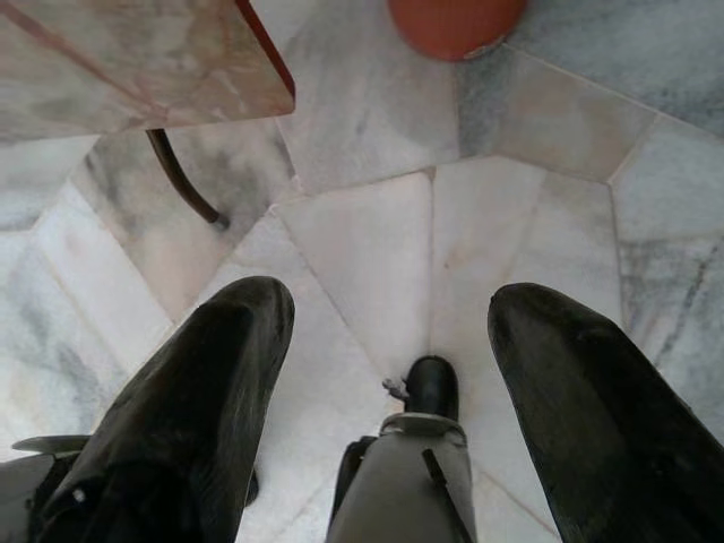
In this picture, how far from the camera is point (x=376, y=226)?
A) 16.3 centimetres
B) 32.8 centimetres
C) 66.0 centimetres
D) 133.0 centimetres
C) 66.0 centimetres
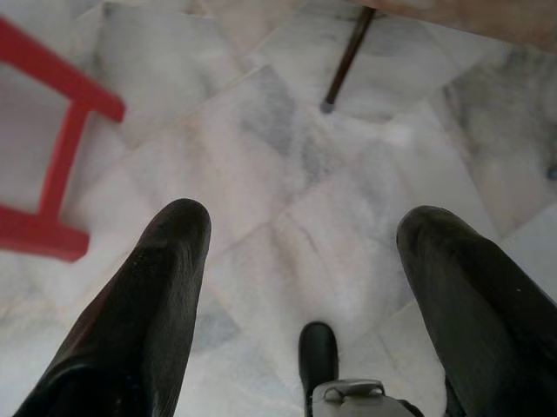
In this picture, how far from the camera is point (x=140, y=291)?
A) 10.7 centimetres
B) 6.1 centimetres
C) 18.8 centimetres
B) 6.1 centimetres
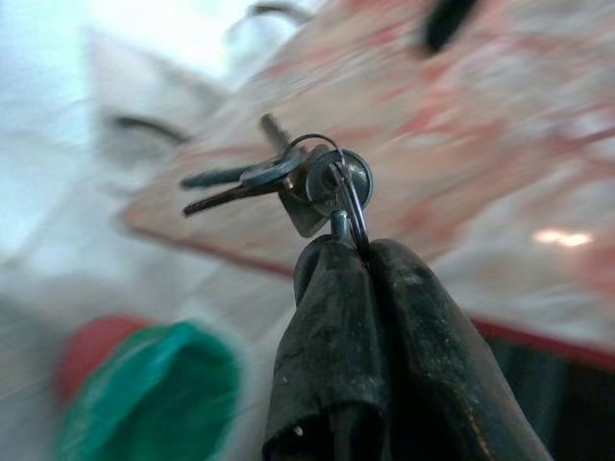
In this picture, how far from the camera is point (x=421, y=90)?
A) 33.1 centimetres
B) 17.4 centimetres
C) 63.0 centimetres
A) 33.1 centimetres
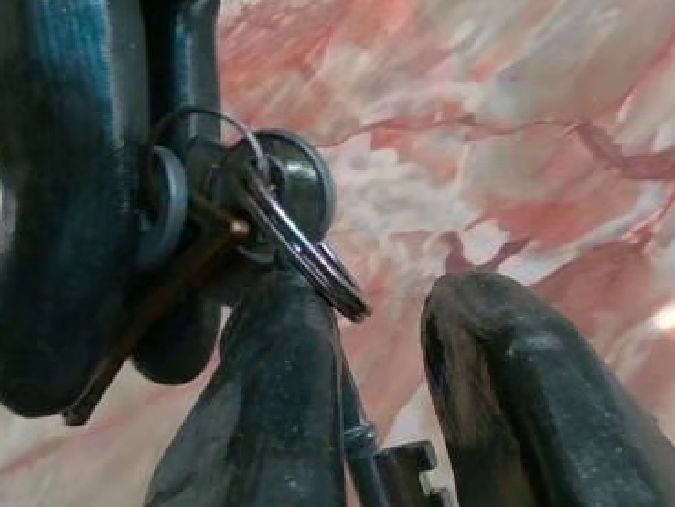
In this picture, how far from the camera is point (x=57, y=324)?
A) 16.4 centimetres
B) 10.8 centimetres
B) 10.8 centimetres
